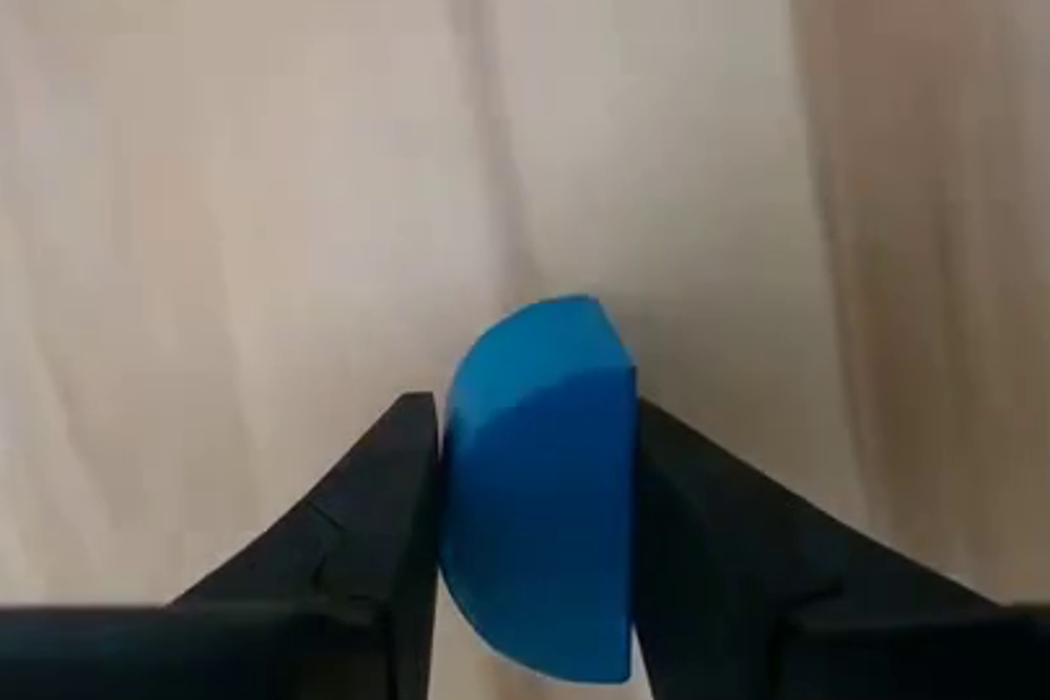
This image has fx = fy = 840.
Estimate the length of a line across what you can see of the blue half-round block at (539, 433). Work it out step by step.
Real size ≈ 4.3 cm
Edges: (533, 666), (544, 301)
Size in the image = √((544 − 533)² + (666 − 301)²) = 365 px
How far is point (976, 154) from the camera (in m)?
0.112
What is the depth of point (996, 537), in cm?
11.5
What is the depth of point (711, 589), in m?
0.071
